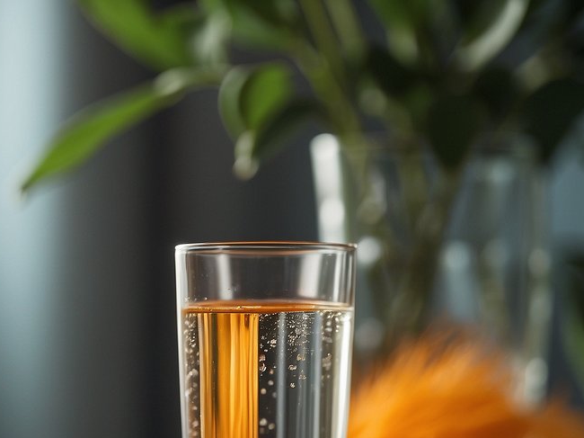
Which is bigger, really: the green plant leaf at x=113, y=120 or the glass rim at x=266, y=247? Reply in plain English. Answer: The green plant leaf, at its longest.
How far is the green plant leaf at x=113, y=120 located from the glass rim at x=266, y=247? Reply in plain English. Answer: About 337 mm, straight-line.
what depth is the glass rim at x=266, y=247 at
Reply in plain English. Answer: Maybe 652 mm.
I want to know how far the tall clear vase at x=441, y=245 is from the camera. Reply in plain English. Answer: Approximately 1014 mm.
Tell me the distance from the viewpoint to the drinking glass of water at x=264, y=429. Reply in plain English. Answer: Roughly 654 mm from the viewpoint.
